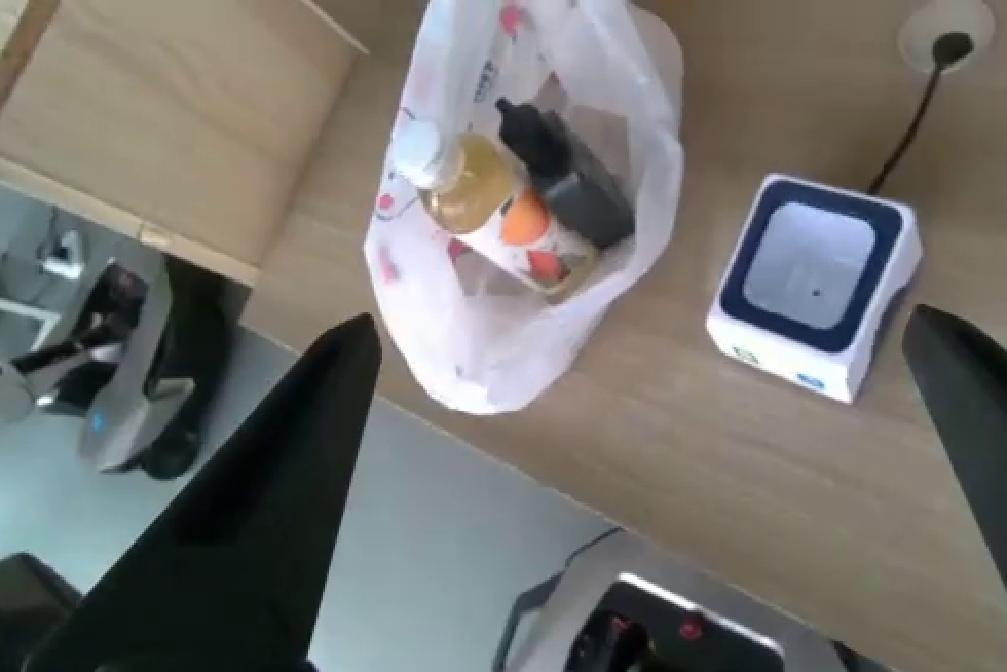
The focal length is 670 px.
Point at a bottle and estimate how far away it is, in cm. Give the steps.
Position in the image: (479, 202)
Endpoints: (458, 237), (521, 178)
Span in pixels = √((521 - 458)² + (237 - 178)²) = 86 px
True span ≈ 5.6 cm
Depth = focal length · true span / span in pixels = 670 · 5.6 / 86 = 43.6 cm
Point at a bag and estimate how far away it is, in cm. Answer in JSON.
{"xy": [580, 58], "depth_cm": 54.0}
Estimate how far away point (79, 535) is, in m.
1.923
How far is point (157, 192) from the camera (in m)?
0.654
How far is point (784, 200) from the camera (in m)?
0.403
